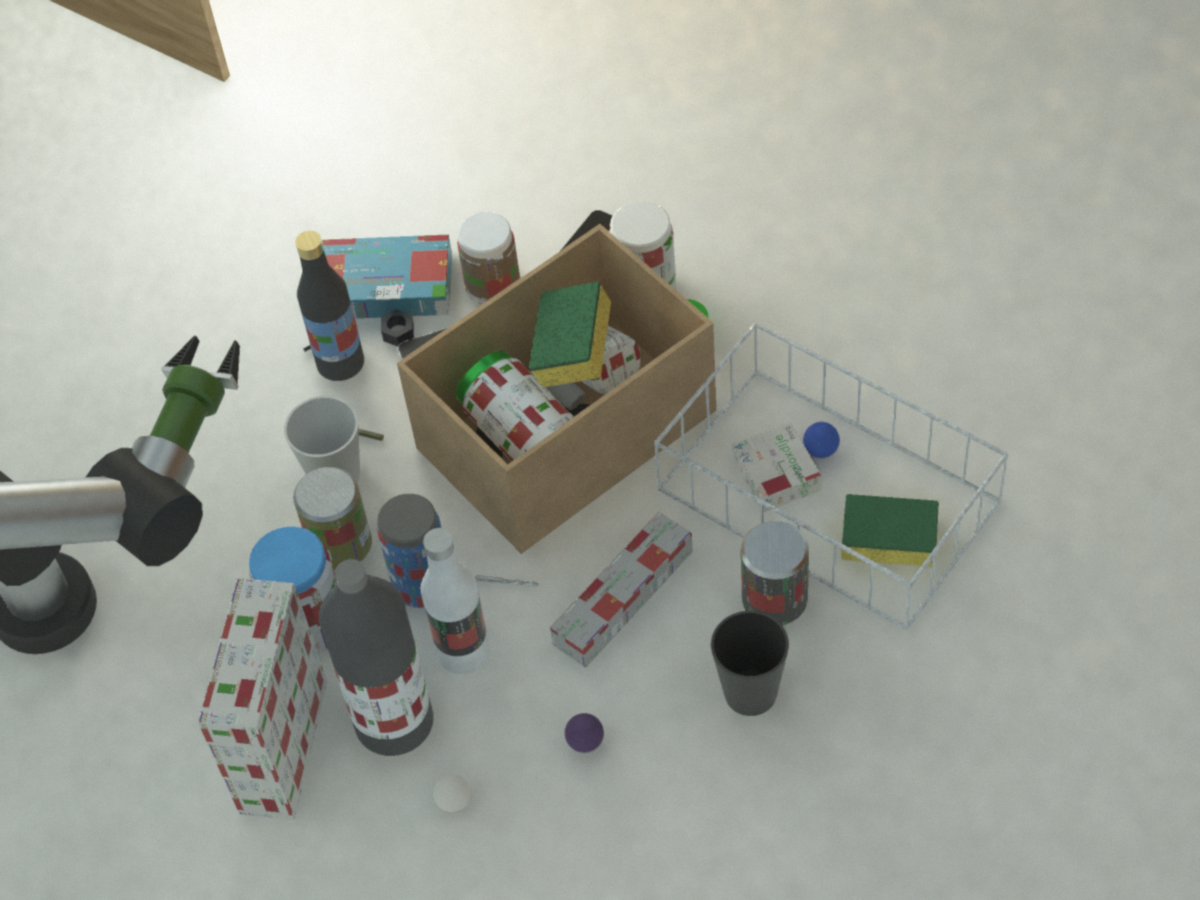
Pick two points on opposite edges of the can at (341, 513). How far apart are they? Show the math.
Physical size ≈ 7.1 cm
Opposite edges: (302, 526), (363, 507)
Size in the image = √((363 - 302)² + (526 - 507)²) = 64 px
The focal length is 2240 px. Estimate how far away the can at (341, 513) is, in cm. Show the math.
Distance from the camera = focal length · physical size / size in the image = 2240 · 7.1 / 64 = 248.5 cm
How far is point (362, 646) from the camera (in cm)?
224.6
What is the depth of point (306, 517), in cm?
249.5
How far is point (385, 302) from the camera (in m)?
2.760
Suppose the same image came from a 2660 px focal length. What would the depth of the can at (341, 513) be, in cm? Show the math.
Distance from the camera = focal length · physical size / size in the image = 2660 · 7.1 / 64 = 295.1 cm
